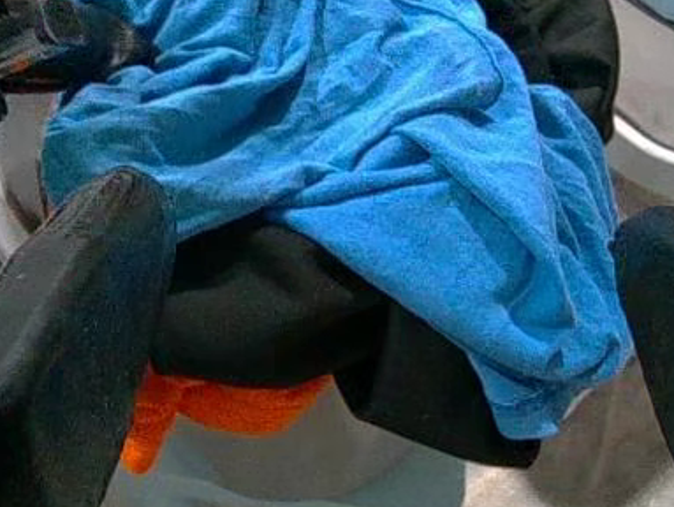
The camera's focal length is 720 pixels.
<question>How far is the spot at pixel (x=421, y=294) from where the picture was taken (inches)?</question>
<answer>roughly 9.0 inches</answer>
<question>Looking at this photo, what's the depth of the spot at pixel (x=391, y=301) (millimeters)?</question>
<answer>roughly 235 millimeters</answer>
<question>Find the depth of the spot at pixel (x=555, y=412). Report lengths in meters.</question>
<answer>roughly 0.261 meters</answer>
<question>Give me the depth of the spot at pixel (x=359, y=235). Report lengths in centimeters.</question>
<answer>roughly 23.0 centimeters</answer>
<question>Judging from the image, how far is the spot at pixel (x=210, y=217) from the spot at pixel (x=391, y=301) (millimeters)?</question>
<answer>roughly 64 millimeters</answer>
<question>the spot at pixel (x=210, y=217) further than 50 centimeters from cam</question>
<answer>no</answer>
